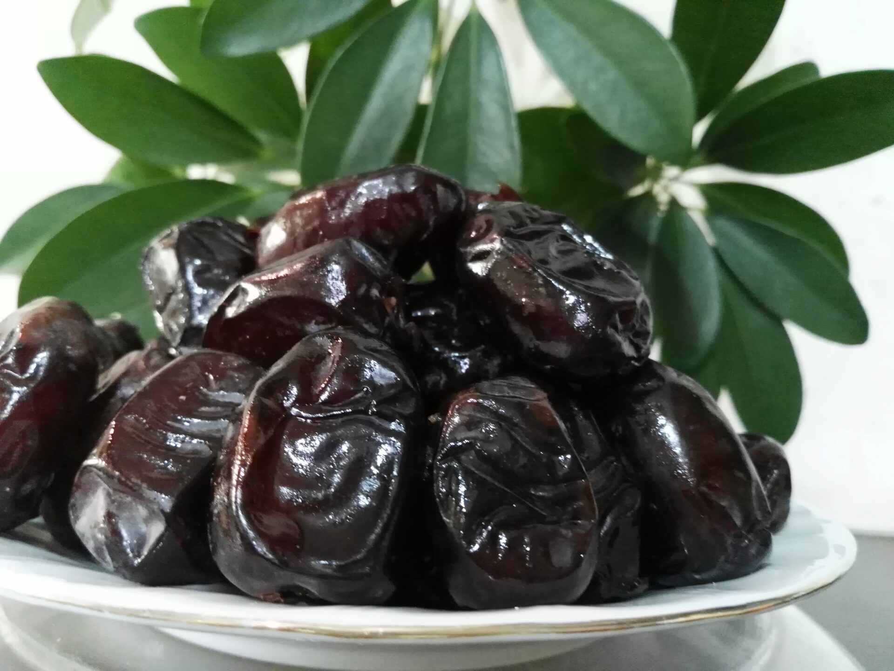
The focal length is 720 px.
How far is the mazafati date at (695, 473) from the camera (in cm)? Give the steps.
Edges: (650, 360), (720, 581)
Actual span ≈ 3.9 cm
Apparent span = √((720 − 650)² + (581 − 360)²) = 232 px
Distance from the camera = focal length × actual span ÷ apparent span = 720 × 3.9 ÷ 232 = 12.1 cm
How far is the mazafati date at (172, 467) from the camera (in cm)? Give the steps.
Edges: (194, 350), (141, 584)
Actual span ≈ 3.9 cm
Apparent span = √((194 − 141)² + (584 − 350)²) = 240 px
Distance from the camera = focal length × actual span ÷ apparent span = 720 × 3.9 ÷ 240 = 11.7 cm
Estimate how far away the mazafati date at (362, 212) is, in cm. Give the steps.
Edges: (264, 224), (452, 239)
Actual span ≈ 3.5 cm
Apparent span = √((452 − 264)² + (239 − 224)²) = 189 px
Distance from the camera = focal length × actual span ÷ apparent span = 720 × 3.5 ÷ 189 = 13.3 cm
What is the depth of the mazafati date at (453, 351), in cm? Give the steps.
Edges: (415, 282), (466, 387)
Actual span ≈ 2.3 cm
Apparent span = √((466 − 415)² + (387 − 282)²) = 117 px
Distance from the camera = focal length × actual span ÷ apparent span = 720 × 2.3 ÷ 117 = 14.2 cm
